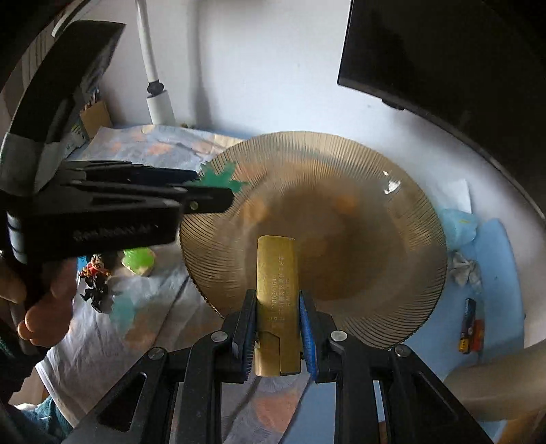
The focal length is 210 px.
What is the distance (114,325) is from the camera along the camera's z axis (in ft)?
0.572

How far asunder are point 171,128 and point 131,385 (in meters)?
0.413

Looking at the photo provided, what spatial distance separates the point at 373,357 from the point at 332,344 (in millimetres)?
18

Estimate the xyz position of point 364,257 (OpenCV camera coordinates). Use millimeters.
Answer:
(106, 17, 234)

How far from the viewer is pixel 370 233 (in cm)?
25.4

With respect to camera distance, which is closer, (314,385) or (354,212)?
(314,385)

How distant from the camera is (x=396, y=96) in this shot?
5.79 inches

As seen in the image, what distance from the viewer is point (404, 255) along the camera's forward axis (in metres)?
0.215

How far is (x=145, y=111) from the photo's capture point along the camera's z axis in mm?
402

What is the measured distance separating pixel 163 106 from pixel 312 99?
0.275 metres

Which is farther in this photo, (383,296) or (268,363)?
(383,296)

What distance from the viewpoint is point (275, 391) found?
15.7 cm

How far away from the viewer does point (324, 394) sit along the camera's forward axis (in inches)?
6.15

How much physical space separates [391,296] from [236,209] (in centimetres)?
19.5

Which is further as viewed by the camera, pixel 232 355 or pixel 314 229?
pixel 314 229

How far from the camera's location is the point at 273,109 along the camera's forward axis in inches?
12.44

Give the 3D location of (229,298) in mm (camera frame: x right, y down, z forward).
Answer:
(-37, 46, 165)

